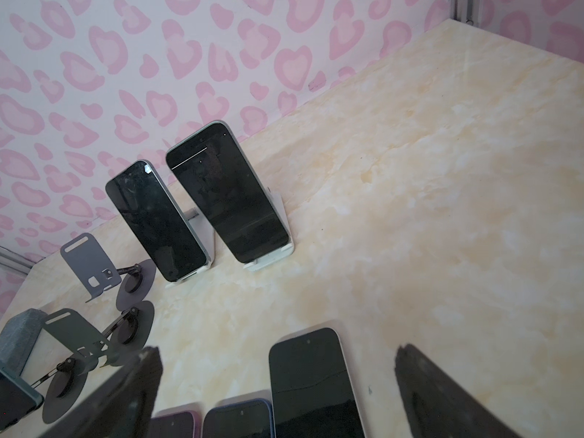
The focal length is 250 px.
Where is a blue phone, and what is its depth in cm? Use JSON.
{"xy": [240, 420], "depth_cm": 21.4}
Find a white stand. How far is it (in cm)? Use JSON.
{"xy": [284, 251], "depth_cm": 29.1}
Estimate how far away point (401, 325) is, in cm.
20.5
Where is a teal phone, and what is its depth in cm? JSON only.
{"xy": [14, 399], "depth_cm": 28.8}
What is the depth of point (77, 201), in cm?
61.1
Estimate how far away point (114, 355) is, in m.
0.297
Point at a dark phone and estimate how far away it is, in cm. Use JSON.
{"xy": [208, 165], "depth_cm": 24.3}
